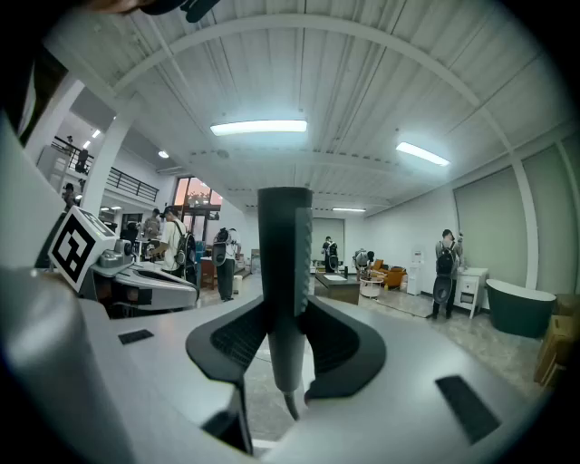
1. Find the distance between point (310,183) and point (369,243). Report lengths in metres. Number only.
4.12
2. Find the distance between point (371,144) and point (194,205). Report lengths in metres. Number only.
7.95
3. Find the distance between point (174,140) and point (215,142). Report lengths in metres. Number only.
0.80
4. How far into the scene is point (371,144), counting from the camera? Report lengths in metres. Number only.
1.94
